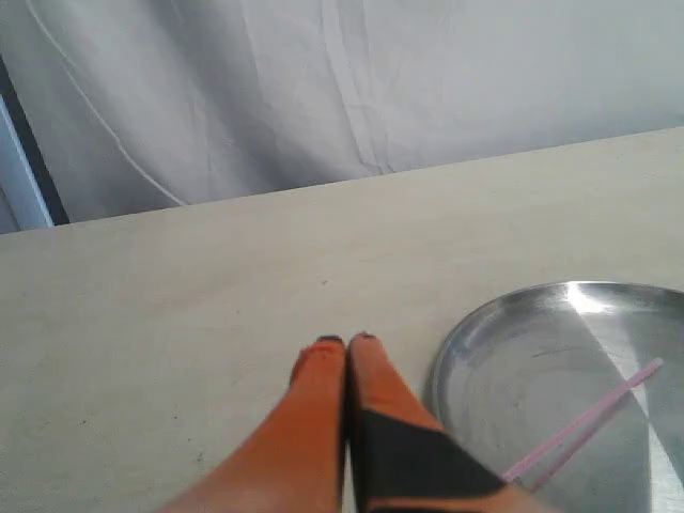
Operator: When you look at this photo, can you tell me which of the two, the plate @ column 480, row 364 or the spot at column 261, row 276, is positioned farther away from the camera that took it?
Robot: The spot at column 261, row 276
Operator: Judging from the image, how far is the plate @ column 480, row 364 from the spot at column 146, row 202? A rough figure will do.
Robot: 503 mm
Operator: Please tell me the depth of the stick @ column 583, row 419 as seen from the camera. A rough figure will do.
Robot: 323 mm
